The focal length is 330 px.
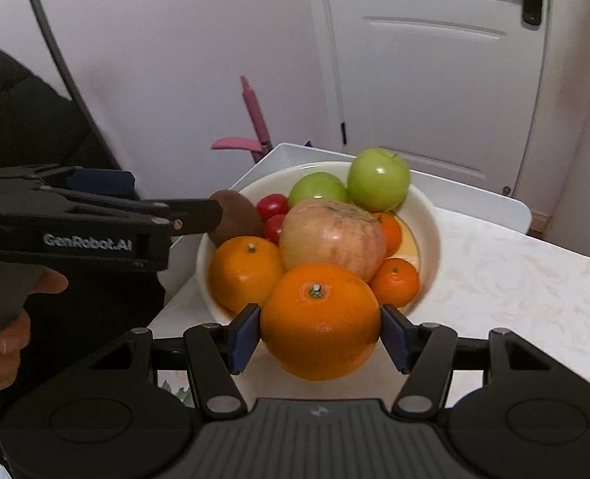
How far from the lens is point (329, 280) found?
12.6cm

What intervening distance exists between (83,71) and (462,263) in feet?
2.37

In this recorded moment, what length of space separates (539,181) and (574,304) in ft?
3.54

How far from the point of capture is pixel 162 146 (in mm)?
736

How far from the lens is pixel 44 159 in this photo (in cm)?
37.9

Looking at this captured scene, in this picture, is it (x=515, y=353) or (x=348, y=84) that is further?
(x=348, y=84)

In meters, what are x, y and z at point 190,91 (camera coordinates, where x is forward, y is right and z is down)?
(0.743, -0.273, -0.375)

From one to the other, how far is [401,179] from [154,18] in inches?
27.25

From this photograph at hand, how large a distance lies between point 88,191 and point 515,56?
1128 mm

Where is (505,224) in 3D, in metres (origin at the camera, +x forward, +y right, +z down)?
(0.259, 0.196, -0.013)

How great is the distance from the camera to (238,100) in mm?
896

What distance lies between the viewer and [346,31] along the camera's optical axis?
100.9 cm

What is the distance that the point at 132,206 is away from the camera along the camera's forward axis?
0.12 meters

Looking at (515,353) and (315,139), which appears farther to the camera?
(315,139)

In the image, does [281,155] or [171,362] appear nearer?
[171,362]

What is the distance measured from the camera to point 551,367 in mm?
57

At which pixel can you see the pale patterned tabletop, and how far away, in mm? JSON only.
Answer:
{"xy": [532, 314], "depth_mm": 205}

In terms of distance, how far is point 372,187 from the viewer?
0.25 m
